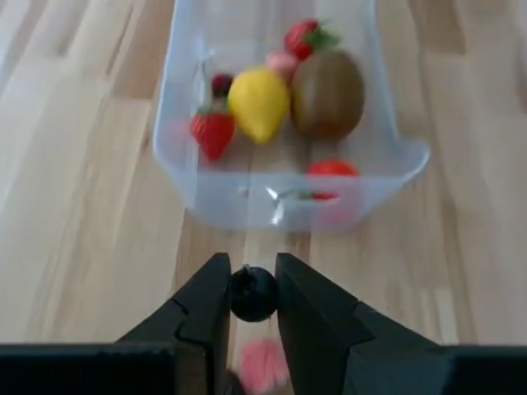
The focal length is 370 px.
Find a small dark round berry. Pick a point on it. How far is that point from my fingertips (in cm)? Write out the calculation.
Where the fingertips would meet: pixel (260, 273), depth: about 11.0 cm
Small dark round berry: pixel (254, 294), depth: about 9.7 cm
Ahead = object depth - fingertip depth = 9.7 - 11.0 = -1.3 cm
Right of the fingertips: about -0.3 cm
Down from the fingertips: about 0.3 cm
Total distance = sqrt(ahead^2 + right^2 + down^2) = sqrt((-1.3)^2 + (-0.3)^2 + 0.3^2) = 1.4 cm
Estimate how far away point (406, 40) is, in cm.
32.0
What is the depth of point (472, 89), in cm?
29.4
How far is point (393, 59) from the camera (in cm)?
31.1
